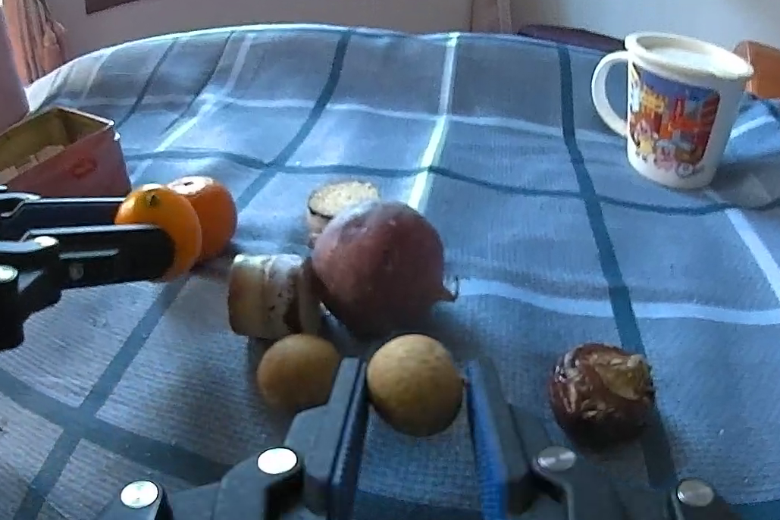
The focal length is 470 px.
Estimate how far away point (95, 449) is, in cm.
12.6
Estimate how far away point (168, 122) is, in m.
0.370
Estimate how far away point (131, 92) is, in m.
0.411
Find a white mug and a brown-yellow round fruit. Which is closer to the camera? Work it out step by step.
White mug: pixel (686, 86), depth ≈ 24.9 cm
Brown-yellow round fruit: pixel (417, 386), depth ≈ 10.6 cm
Depths: 10.6 < 24.9
Closer to the camera: brown-yellow round fruit
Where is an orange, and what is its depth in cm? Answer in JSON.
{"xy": [151, 205], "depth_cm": 14.3}
